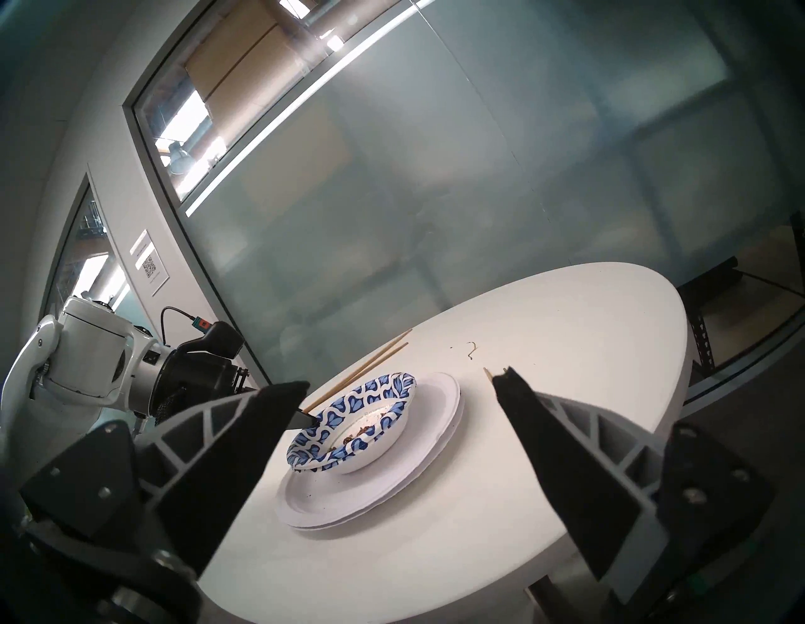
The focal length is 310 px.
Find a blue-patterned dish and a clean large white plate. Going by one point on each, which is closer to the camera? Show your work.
Blue-patterned dish: at (362, 408), depth ≈ 45.0 cm
Clean large white plate: at (319, 499), depth ≈ 32.2 cm
Compare the depths: 32.2 < 45.0
Closer to the camera: clean large white plate
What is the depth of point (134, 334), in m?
0.272
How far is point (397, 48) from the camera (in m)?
0.908
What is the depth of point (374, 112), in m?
0.990
